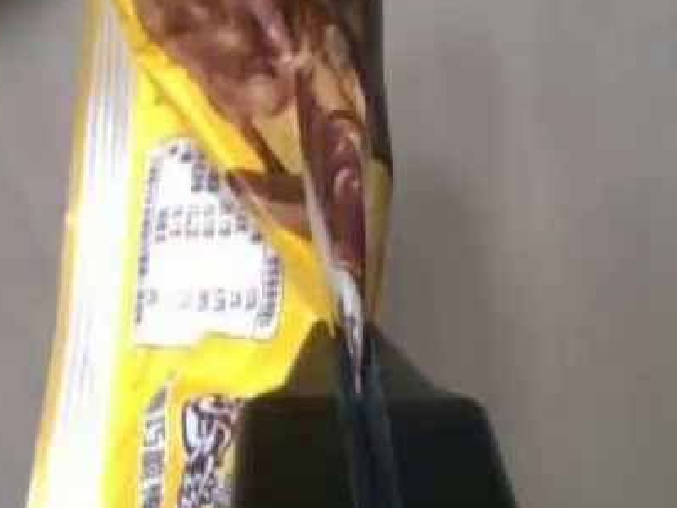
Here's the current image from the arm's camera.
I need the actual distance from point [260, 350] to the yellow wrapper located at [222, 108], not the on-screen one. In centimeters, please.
3.6 cm

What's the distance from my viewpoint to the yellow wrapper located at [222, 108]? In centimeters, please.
15.9 cm

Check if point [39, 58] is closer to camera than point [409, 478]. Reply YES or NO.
NO

